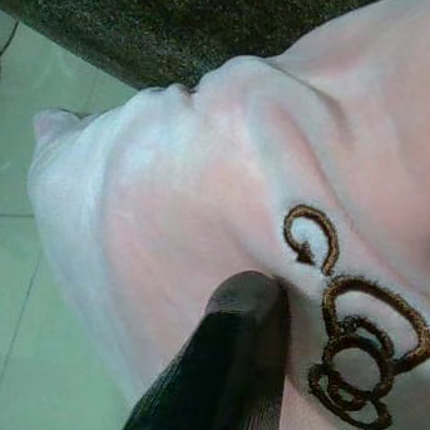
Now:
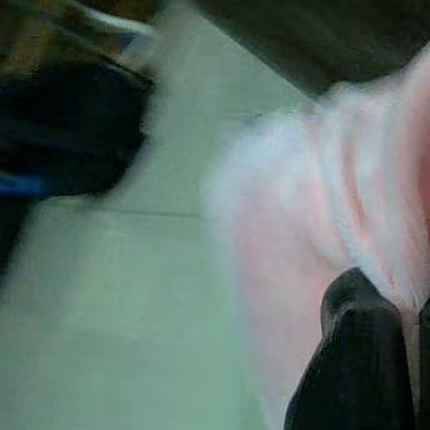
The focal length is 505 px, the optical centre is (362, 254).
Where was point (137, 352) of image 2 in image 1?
[6, 372]
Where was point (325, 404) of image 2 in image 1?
on the gripper
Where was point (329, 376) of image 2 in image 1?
on the gripper
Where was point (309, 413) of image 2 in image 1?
on the gripper
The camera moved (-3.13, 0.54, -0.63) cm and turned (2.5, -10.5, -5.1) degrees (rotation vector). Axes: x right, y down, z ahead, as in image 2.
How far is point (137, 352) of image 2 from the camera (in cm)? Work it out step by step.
Match in image 1: (6, 372)
Lens distortion: too large to triangulate
Estimated depth: about 86.6 cm
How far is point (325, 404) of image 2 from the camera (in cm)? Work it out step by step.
Match in image 1: it moves with the camera, so can't triangulate
Estimated depth: about 6.3 cm
